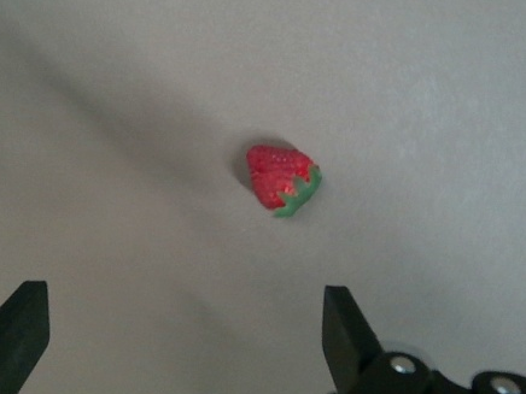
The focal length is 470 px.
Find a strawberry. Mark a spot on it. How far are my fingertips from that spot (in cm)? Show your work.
Where the fingertips would meet: pixel (186, 311), depth ≈ 16.4 cm
Strawberry: pixel (286, 177), depth ≈ 20.8 cm
Forward = object depth − fingertip depth = 20.8 − 16.4 = 4.4 cm
Right of the fingertips ≈ 4.1 cm
Down from the fingertips ≈ -4.3 cm
Distance = √(forward² + right² + down²) = √(4.4² + 4.1² + (-4.3)²) = 7.4 cm
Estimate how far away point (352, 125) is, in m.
0.225
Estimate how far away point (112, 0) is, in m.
0.214
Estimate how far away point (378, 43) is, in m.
0.215
